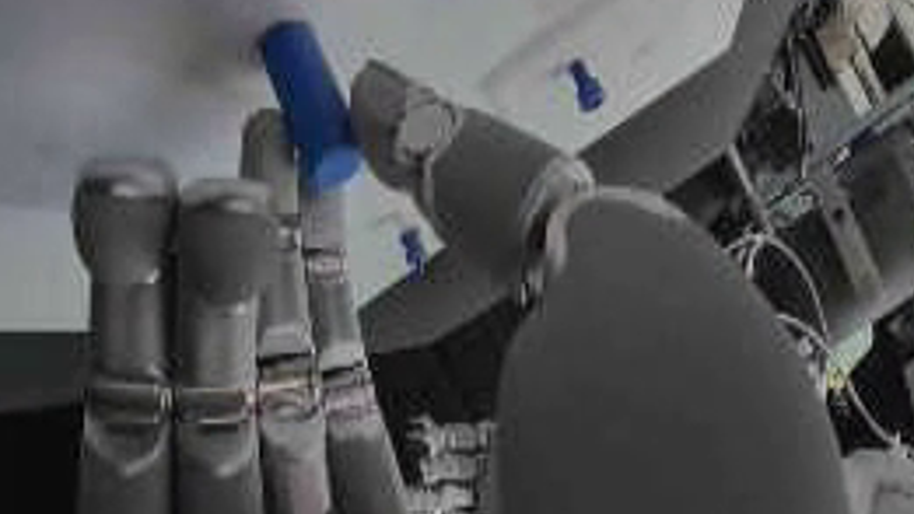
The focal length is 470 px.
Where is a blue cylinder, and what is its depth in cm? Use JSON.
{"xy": [320, 127], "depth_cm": 12.2}
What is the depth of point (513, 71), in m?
0.20
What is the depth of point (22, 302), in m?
0.17
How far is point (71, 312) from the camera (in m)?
0.20
